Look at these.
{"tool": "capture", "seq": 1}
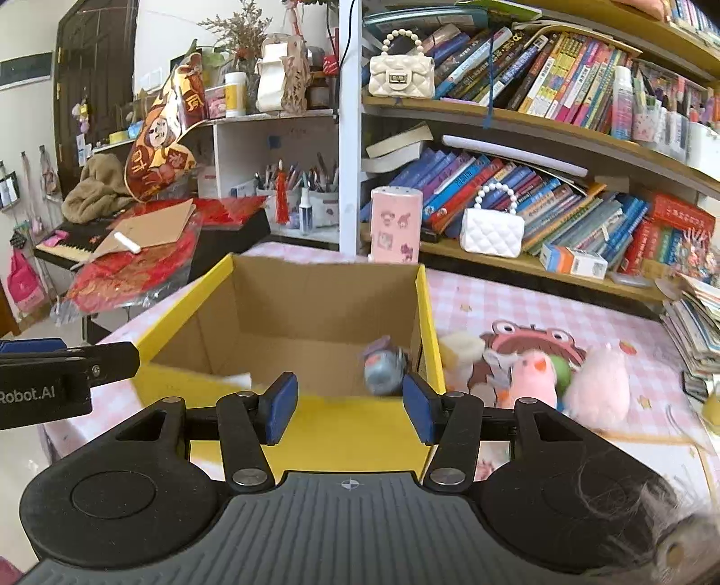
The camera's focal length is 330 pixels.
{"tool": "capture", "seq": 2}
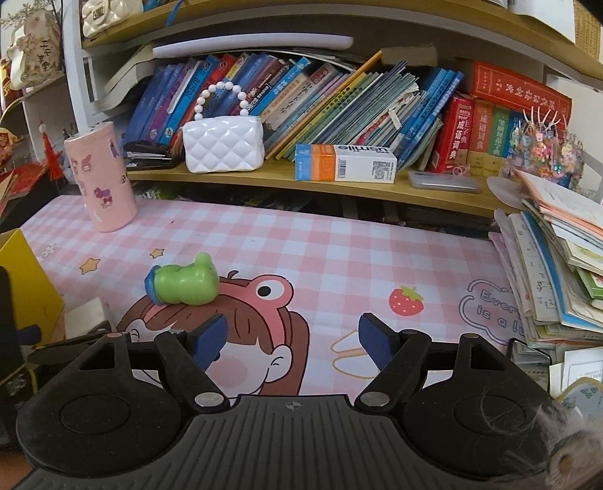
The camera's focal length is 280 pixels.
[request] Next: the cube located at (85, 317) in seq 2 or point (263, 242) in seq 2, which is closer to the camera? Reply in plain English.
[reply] The closer one is the cube located at (85, 317) in seq 2.
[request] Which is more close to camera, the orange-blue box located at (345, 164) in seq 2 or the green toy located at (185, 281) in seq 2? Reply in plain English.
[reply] The green toy, I think.
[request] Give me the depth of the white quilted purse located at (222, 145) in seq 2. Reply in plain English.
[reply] It's about 390 millimeters away.
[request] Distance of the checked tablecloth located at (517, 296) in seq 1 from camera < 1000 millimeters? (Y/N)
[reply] Y
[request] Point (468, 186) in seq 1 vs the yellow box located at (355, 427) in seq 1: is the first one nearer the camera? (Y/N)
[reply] N
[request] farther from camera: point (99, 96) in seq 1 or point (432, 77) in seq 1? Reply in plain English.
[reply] Point (99, 96) in seq 1 is deeper.
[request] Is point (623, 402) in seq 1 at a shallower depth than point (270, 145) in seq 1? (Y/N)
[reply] Y
